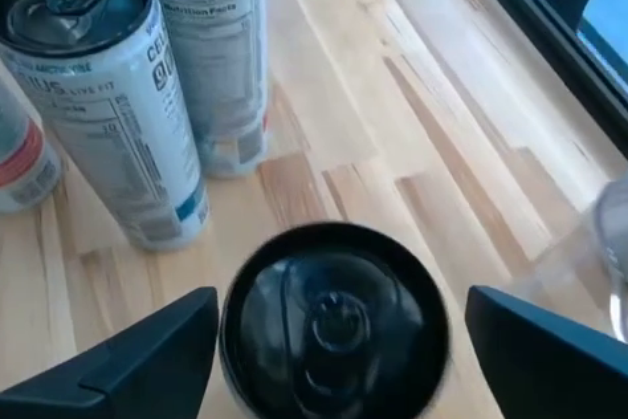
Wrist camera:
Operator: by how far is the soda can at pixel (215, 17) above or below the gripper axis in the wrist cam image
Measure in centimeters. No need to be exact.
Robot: Up 8 centimeters.
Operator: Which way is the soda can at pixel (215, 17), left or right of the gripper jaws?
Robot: Left.
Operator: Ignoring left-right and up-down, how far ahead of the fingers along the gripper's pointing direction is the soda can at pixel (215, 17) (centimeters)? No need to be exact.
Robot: 11 centimeters.
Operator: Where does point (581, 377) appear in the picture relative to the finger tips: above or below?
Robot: Below.
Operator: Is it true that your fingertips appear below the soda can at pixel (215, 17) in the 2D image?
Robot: Yes.
